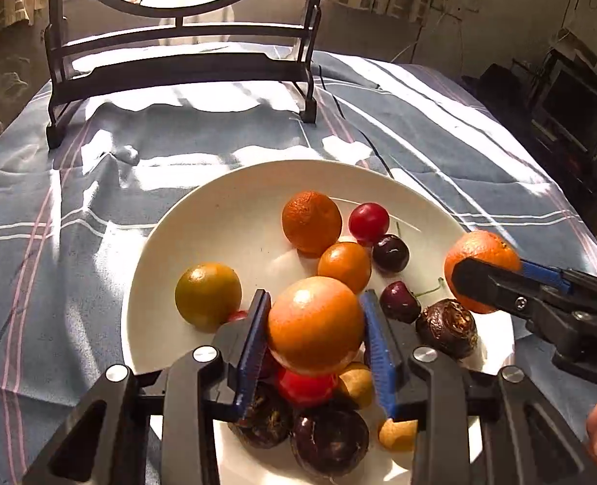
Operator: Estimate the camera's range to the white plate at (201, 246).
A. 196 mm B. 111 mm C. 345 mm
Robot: A
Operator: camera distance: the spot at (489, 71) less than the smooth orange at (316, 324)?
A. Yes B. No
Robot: B
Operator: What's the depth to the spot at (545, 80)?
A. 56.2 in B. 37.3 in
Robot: B
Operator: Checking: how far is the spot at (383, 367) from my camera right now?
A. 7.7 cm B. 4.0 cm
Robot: A
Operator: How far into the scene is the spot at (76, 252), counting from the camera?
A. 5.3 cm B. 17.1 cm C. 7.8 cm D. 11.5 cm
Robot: B
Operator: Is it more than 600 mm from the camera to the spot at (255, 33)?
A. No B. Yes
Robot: A
